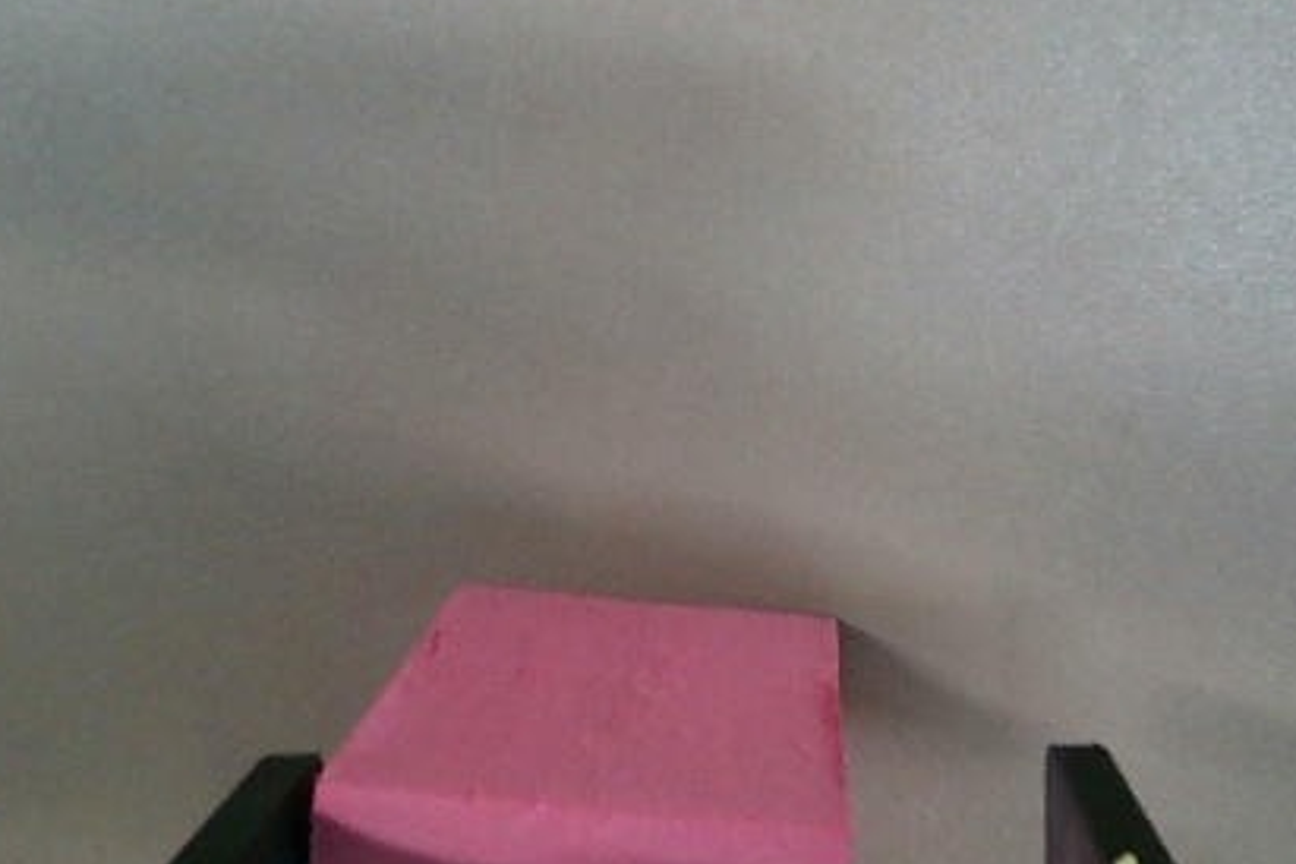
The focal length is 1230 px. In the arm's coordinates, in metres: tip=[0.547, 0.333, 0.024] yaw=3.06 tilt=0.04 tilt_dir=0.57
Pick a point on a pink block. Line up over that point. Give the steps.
Pink block: pixel (584, 843)
Spot straight below the gripper: (689, 764)
Error right in the image ≈ -0.009 m
Error up in the image ≈ 0.007 m, after correcting for the viewing angle (in raw pixels, the point is below the landing spot)
Image right, in the arm's axes = (cos(yaw), sin(yaw)) = (cos(3.06), sin(3.06)) = (-0.997, 0.082)
Image up, in the arm's axes = (-sin(yaw), cos(yaw)) = (-0.082, -0.997)
Move = error right × image right + error up × image up = -0.009 × (-0.997, 0.082) + 0.007 × (-0.082, -0.997) = (0.008, -0.008) m
Target = tip + move = (0.547, 0.333) + (0.008, -0.008) = (0.555, 0.325) m
Length of the move = √(0.008² + (-0.008)²) = 0.011 m
Lined up already (within 0.02 m)? 0.011 < 0.02, so yes
